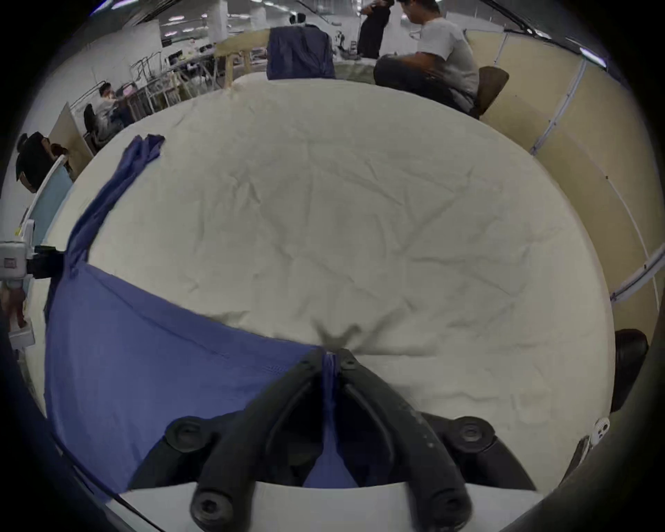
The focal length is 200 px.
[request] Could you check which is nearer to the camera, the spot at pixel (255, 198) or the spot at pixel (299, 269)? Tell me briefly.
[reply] I'd say the spot at pixel (299, 269).
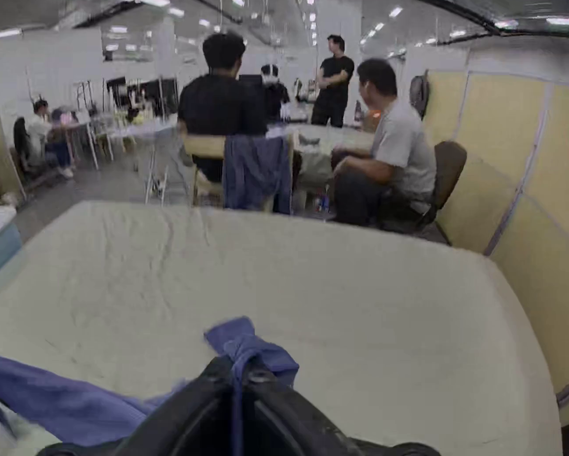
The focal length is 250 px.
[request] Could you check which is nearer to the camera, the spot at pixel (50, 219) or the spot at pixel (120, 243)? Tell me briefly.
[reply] I'd say the spot at pixel (120, 243).
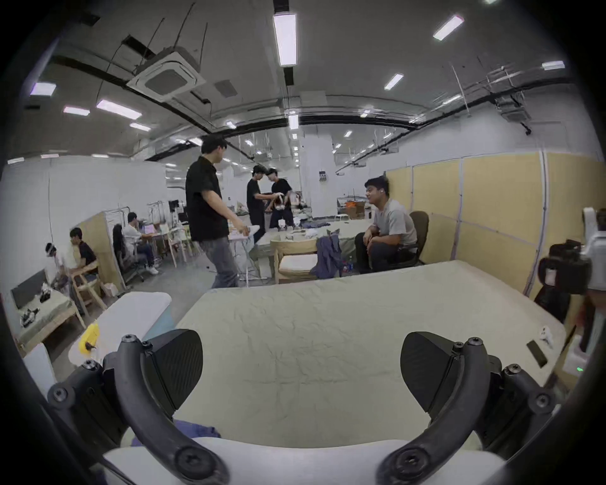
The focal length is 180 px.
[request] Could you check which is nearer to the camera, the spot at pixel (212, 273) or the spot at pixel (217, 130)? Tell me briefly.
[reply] I'd say the spot at pixel (212, 273).
